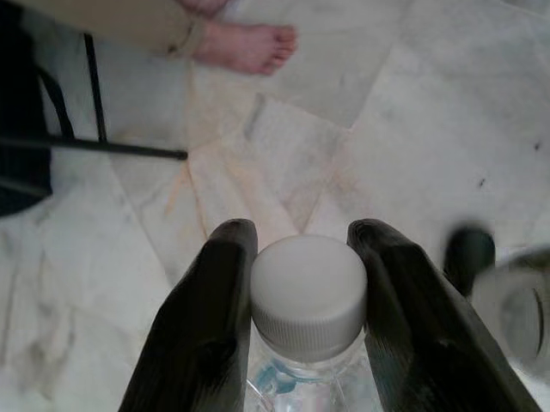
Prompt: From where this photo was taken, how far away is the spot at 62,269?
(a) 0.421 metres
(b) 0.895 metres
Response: b

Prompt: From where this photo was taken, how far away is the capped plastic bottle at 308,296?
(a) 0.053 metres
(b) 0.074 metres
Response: b

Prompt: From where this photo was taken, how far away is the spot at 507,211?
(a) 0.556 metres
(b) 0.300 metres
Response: a

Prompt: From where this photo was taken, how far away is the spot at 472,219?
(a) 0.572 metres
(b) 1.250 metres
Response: a

